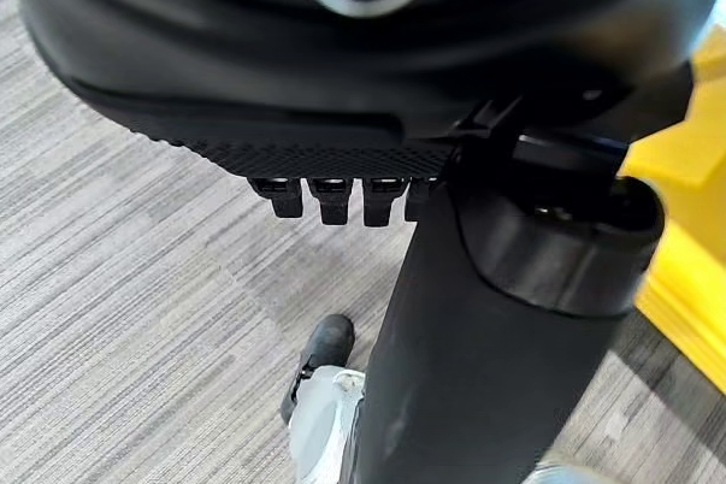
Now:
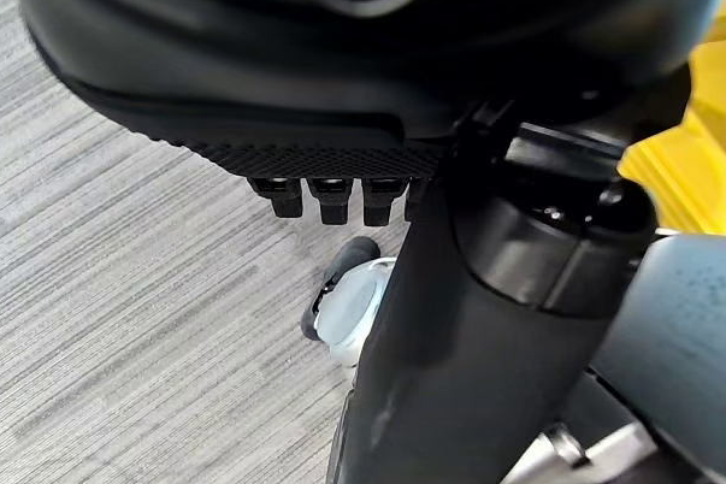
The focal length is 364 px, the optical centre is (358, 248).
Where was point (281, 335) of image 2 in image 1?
[261, 426]
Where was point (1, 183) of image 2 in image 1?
out of view
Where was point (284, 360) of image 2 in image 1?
[267, 453]
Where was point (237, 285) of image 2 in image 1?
[214, 379]
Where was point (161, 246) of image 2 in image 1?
[136, 347]
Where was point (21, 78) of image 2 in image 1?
out of view
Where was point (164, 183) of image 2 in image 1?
[137, 284]
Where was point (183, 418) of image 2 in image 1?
out of view
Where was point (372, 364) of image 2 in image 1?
on the gripper
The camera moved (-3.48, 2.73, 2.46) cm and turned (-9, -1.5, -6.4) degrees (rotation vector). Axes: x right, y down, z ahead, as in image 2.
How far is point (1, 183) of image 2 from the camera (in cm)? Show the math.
Same point in image 1: out of view, so can't triangulate
Depth by eye ≈ 54.8 cm
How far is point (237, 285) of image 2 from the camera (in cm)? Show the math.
Same point in image 1: (214, 379)
Lens distortion: small
Corrected for the turn = (214, 379) rotated by (9, 1.5, 6.4) degrees = (220, 301)
Disparity in x = 220 - 237 = -17 px
Pixels from centre = 220 - 358 = -138 px
Depth = (focal length * move right - pixels from centre * move ahead) / disparity = (364 * (-3.48) - (-138) * 2.46) / (-17) = (-1266.72 - (-339.48)) / (-17) = -927.24 / (-17) = 54.5 cm
